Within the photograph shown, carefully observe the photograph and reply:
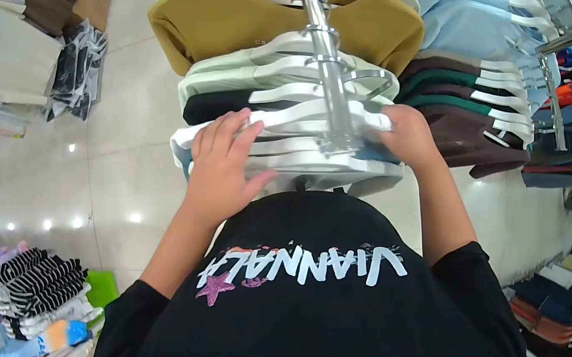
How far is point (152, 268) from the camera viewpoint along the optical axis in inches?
12.82

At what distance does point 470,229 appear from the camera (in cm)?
33.2

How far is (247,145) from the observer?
32.8 centimetres

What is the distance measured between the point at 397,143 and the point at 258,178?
0.763 ft

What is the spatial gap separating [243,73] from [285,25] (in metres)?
0.115

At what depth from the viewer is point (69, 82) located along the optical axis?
1.137 metres

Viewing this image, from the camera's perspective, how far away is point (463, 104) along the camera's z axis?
19.06 inches

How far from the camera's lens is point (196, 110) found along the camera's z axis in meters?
0.497

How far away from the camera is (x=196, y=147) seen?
0.347 metres

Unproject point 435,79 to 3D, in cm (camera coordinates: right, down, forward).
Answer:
(37.3, -24.7, 52.2)

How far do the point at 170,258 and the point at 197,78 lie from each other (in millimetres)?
329

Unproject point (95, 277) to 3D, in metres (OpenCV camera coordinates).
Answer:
(-1.457, 0.745, 1.468)

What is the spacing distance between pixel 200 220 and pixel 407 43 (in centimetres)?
47.4

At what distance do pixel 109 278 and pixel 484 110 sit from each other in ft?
7.382

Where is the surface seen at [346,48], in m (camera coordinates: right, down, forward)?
(0.124, -0.256, 0.449)

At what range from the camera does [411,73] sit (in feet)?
1.782

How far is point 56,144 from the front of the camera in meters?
1.392
